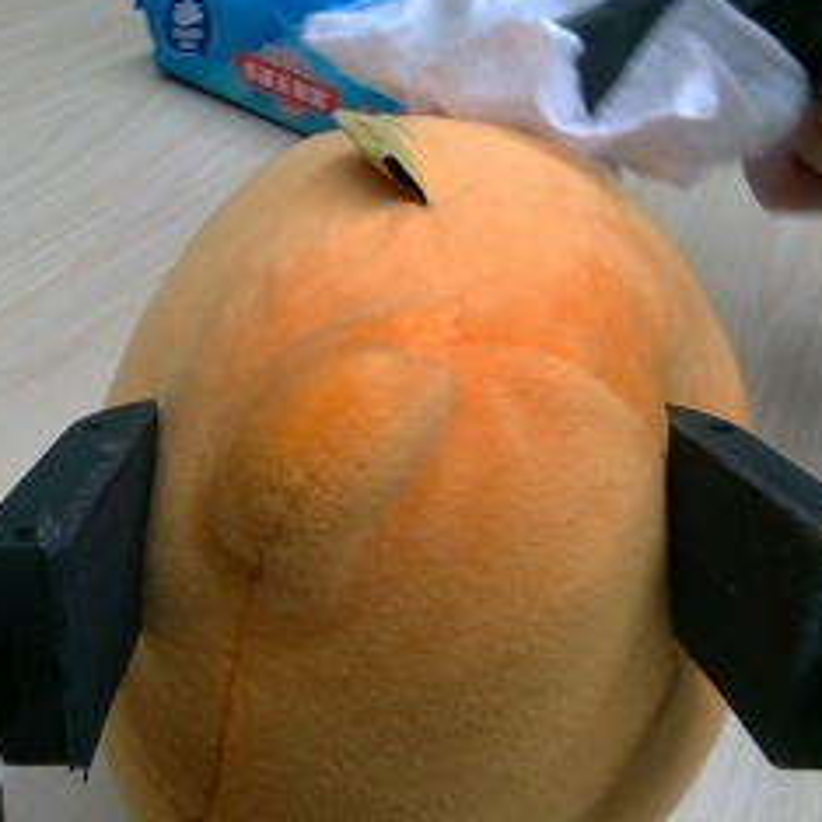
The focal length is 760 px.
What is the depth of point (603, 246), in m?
0.09
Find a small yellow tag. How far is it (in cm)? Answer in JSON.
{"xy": [383, 141], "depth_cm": 9.5}
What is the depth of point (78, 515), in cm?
6.8
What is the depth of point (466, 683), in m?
0.07
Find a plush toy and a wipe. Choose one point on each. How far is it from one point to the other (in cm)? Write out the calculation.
Plush toy: at (414, 362), depth ≈ 7.1 cm
Wipe: at (459, 47), depth ≈ 12.3 cm
Gap in the image plane ≈ 5.6 cm
Depth gap = 12.3 − 7.1 = 5.2 cm
Total distance = √(gap in the image plane² + depth gap²) = √(5.6² + 5.2²) = 7.6 cm
